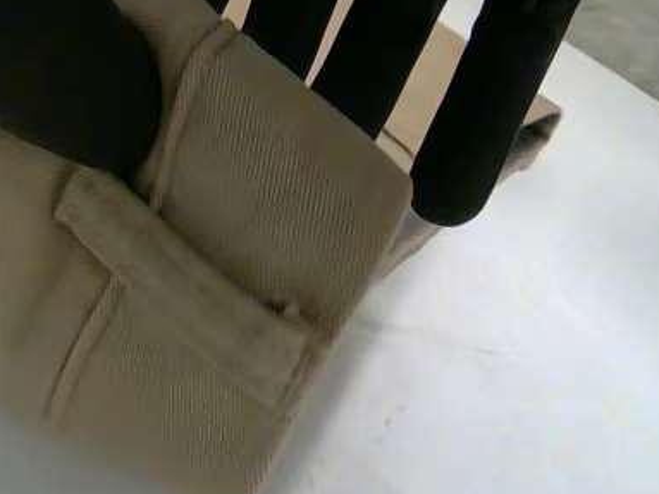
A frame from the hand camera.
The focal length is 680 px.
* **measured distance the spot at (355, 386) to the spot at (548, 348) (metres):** 0.087
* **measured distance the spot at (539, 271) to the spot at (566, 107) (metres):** 0.225
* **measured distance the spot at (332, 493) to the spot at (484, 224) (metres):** 0.155
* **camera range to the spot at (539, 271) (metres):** 0.279
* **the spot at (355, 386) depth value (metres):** 0.187
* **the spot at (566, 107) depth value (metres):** 0.466
